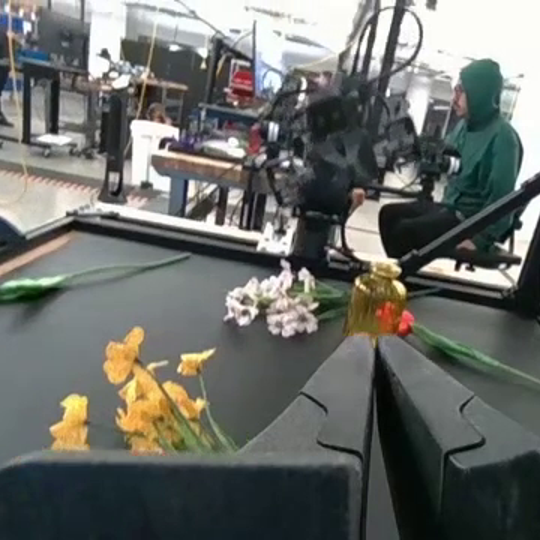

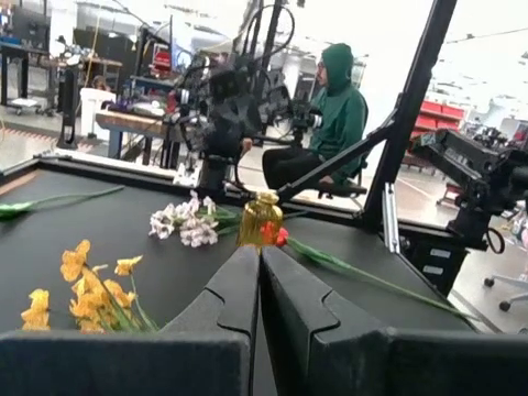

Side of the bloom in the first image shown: left.
